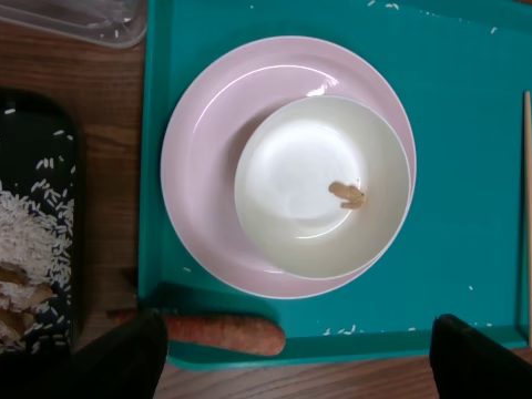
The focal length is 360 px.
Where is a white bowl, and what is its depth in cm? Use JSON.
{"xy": [325, 142], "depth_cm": 27.2}
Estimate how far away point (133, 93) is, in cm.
24.5
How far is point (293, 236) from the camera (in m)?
0.278
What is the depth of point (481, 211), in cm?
32.8
